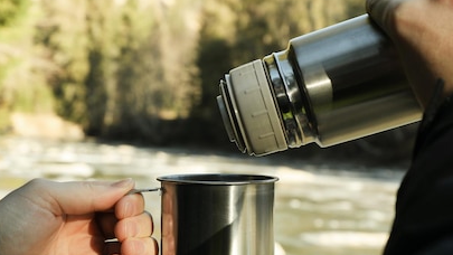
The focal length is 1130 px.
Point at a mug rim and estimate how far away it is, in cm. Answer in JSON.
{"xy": [217, 179], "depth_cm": 80.0}
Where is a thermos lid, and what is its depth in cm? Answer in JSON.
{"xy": [252, 110], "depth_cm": 74.5}
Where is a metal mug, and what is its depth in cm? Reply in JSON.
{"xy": [217, 234], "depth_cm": 75.3}
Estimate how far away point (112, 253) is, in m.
0.877
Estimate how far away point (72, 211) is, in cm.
87.9
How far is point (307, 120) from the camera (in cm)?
77.2
